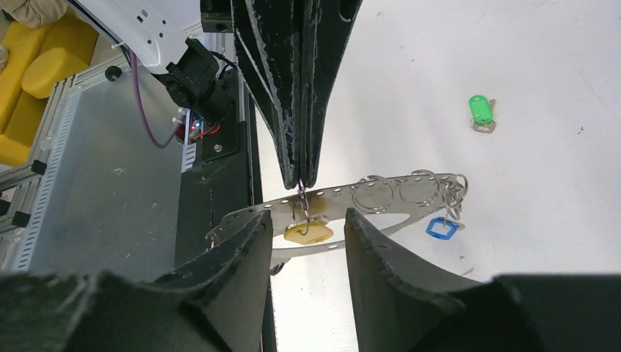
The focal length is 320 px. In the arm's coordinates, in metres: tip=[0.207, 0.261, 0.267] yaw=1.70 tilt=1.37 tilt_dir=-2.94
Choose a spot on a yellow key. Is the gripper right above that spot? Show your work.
Yellow key: pixel (320, 232)
Where the gripper would land: (383, 291)
Offset right in the picture ≈ -0.005 m
Offset up in the picture ≈ 0.003 m
Picture right, in the arm's axes = (cos(yaw), sin(yaw)) = (cos(1.70), sin(1.70)) = (-0.129, 0.992)
Picture up, in the arm's axes = (-sin(yaw), cos(yaw)) = (-0.992, -0.129)
Move = offset right × picture right + offset up × picture up = -0.005 × (-0.129, 0.992) + 0.003 × (-0.992, -0.129) = (-0.002, -0.005) m
Target = tip + move = (0.207, 0.261) + (-0.002, -0.005) = (0.205, 0.256) m
Length of the move = √((-0.002)² + (-0.005)²) = 0.005 m
Lined up (within 0.02 m)? 0.005 < 0.02, so yes
